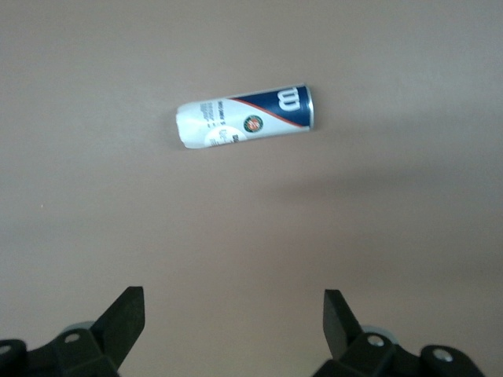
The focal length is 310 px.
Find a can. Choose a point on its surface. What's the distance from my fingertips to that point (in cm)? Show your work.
Where the fingertips would meet: pixel (234, 307), depth ≈ 16.4 cm
Can: pixel (280, 110), depth ≈ 46.4 cm
Ahead = object depth - fingertip depth = 46.4 - 16.4 = 30.0 cm
Right of the fingertips ≈ 5.0 cm
Down from the fingertips ≈ -18.7 cm
Distance = √(ahead² + right² + down²) = √(30.0² + 5.0² + (-18.7)²) = 35.7 cm
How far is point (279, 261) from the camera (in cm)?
59.9
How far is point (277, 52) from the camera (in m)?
0.516
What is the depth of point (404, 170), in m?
0.560
